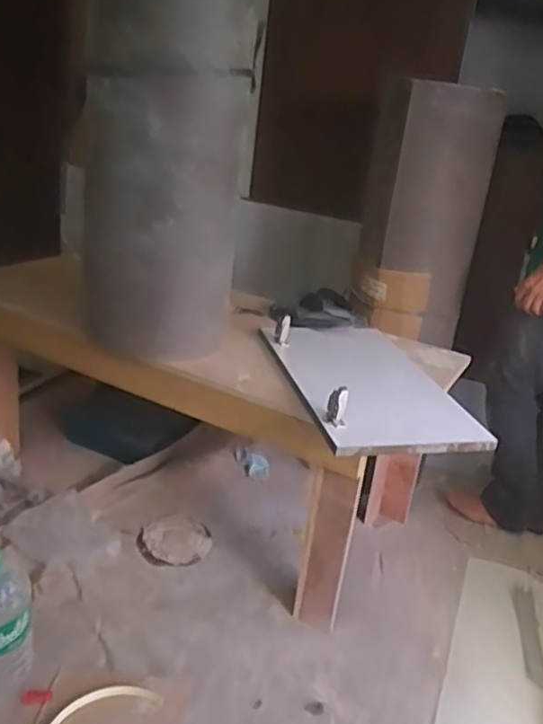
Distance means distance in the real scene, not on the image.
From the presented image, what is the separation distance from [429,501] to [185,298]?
41.56 inches

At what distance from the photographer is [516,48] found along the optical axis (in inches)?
83.72

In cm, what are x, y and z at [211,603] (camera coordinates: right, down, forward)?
(-13.6, 56.6, 156.4)

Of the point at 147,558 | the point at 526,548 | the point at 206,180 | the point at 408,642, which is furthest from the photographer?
the point at 526,548

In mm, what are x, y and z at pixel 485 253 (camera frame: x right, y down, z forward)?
(705, -357, 2109)

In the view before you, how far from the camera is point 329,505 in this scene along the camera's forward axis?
142.2cm

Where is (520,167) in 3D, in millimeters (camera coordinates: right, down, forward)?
(790, -614, 2008)

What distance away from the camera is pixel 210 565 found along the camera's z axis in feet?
5.556

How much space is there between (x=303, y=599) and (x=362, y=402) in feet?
1.520

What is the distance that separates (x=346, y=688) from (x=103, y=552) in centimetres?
66.6

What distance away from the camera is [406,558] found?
1.753 m

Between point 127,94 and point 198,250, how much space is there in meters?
0.330

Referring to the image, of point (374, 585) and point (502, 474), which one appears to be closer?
point (374, 585)

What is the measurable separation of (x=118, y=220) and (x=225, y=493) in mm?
844

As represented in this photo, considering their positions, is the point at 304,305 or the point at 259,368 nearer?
the point at 259,368

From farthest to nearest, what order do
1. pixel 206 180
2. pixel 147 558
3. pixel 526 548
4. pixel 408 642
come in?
pixel 526 548 > pixel 147 558 > pixel 408 642 > pixel 206 180

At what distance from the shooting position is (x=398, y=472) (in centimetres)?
187.8

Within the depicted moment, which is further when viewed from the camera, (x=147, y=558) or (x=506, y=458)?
(x=506, y=458)

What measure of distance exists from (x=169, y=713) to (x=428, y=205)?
131.1 cm

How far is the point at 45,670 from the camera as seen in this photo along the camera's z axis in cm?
136.5

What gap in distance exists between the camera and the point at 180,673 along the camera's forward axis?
1381mm

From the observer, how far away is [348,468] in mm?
1333

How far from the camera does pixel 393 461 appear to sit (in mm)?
1866
